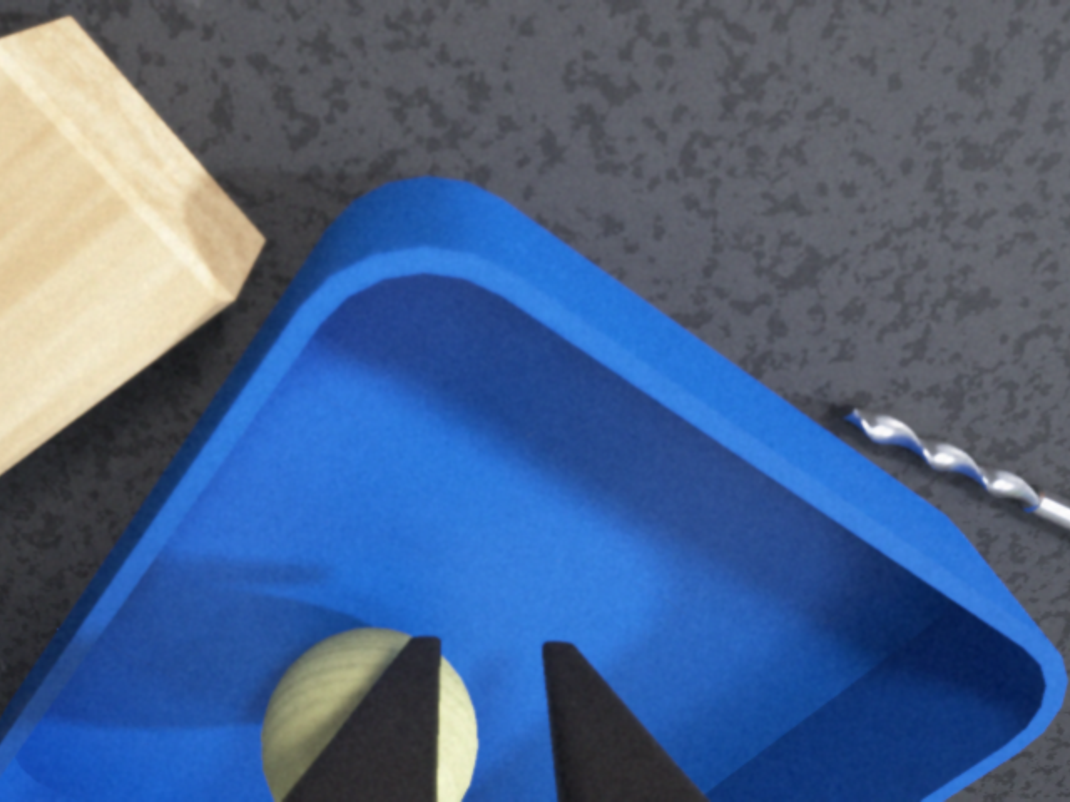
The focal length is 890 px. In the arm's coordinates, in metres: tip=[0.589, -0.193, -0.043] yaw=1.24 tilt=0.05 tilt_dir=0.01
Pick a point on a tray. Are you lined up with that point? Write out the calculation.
Tray: at (524, 543)
Spot straight below the gripper: (486, 569)
Error right in the image ≈ 0.006 m
Error up in the image ≈ 0.006 m
Image right, in the arm's axes = (cos(yaw), sin(yaw)) = (cos(1.24), sin(1.24)) = (0.325, 0.946)
Image up, in the arm's axes = (-sin(yaw), cos(yaw)) = (-0.946, 0.325)
Move = error right · image right + error up · image up = 0.006 · (0.325, 0.946) + 0.006 · (-0.946, 0.325) = (-0.004, 0.008) m
Target = tip + move = (0.589, -0.193) + (-0.004, 0.008) = (0.585, -0.185) m
Length of the move = √((-0.004)² + 0.008²) = 0.009 m
Lined up (within 0.02 m)? 0.009 < 0.02, so yes
